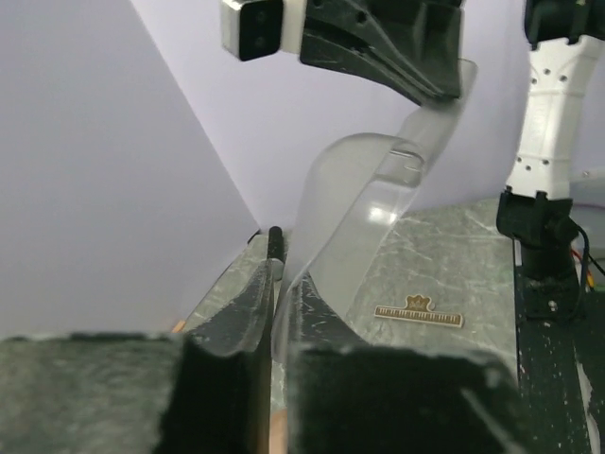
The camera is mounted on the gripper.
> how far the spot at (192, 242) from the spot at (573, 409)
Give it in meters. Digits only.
0.840
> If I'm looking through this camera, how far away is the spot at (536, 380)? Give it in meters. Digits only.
0.449
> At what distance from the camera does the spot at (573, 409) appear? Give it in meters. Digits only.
0.407
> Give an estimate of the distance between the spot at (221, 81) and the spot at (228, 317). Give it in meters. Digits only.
0.941
